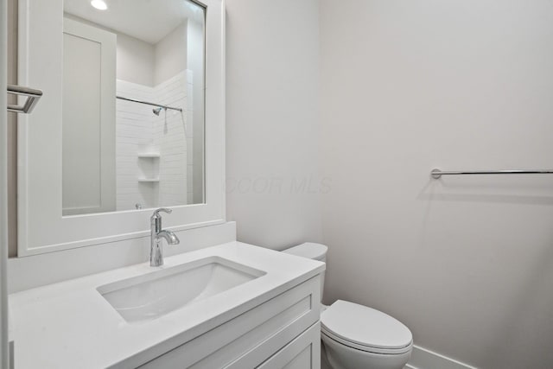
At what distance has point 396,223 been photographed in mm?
1503

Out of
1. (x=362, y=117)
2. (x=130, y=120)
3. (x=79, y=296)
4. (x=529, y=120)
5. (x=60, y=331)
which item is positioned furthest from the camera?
(x=362, y=117)

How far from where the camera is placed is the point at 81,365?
41 cm

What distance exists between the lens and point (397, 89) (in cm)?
149

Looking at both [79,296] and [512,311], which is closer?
[79,296]

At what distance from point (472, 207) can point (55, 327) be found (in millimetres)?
1635

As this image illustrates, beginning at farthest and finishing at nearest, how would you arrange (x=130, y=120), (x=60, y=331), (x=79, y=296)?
(x=130, y=120)
(x=79, y=296)
(x=60, y=331)

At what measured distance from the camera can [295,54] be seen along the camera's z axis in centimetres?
159

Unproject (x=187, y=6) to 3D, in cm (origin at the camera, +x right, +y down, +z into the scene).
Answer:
(-37, -75, 107)

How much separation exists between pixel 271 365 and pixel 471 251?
3.83 feet

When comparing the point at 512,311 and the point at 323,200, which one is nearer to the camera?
the point at 512,311

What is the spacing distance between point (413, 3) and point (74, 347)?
6.52 feet

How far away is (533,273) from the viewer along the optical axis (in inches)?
45.2

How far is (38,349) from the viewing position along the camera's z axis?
45cm

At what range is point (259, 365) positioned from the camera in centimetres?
66

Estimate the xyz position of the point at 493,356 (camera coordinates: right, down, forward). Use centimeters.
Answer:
(105, 83, 123)

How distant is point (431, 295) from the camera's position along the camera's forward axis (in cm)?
138

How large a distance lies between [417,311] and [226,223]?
46.5 inches

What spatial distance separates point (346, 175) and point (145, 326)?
1.43 m

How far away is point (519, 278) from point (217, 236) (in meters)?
1.40

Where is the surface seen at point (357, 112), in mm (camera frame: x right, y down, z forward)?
(522, -464, 1646)

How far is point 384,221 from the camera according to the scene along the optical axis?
1.55 m
